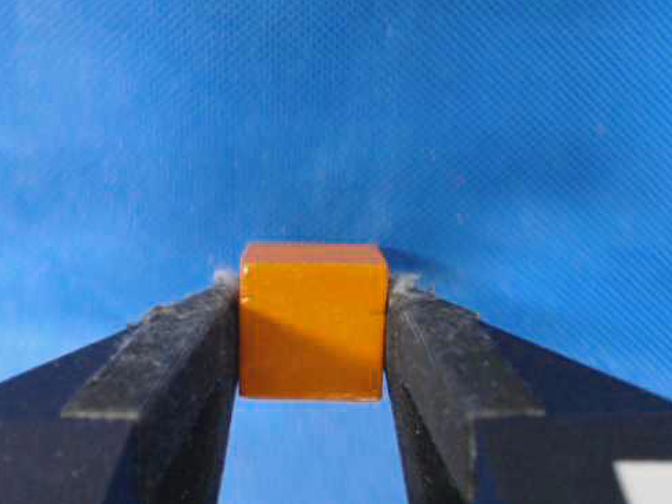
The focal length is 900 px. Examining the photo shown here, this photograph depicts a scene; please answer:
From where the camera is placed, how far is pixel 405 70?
0.580 ft

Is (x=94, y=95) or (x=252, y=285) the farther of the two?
(x=94, y=95)

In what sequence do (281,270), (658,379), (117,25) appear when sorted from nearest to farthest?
(281,270), (117,25), (658,379)

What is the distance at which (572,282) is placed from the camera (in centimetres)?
18.8

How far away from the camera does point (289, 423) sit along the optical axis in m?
0.191

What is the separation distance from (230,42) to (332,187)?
35mm

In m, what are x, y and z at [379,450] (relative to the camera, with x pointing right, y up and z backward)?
(0.009, -0.043, -0.194)

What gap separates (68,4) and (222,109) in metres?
0.035

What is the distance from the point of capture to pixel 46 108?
175 millimetres

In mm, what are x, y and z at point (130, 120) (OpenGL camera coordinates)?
(-41, 26, -176)

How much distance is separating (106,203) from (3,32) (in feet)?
0.124

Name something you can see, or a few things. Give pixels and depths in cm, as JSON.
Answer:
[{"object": "small orange cube block", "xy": [313, 320], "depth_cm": 15.3}]

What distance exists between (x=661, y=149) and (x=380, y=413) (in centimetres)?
8.0

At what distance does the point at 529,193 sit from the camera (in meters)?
0.183

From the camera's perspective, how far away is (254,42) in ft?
0.572

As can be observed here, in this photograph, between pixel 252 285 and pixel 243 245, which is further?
pixel 243 245

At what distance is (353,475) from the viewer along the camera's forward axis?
194 mm

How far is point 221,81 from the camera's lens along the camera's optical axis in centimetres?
17.6
